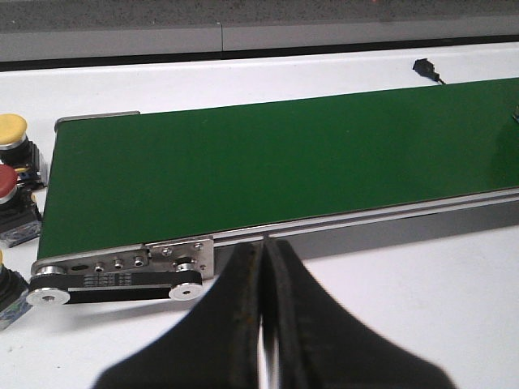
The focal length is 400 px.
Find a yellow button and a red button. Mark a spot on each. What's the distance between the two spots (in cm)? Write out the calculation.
Yellow button: pixel (13, 125), depth ≈ 37.1 cm
Red button: pixel (8, 174), depth ≈ 33.4 cm
Offset across the image ≈ 5.0 cm
Depth offset = 37.1 − 33.4 = 3.7 cm
Total distance = √(offset across the image² + depth offset²) = √(5.0² + 3.7²) = 6.2 cm
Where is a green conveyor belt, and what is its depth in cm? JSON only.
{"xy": [138, 178], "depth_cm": 34.5}
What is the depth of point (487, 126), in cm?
41.6
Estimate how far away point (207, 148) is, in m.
0.373
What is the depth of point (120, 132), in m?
0.379
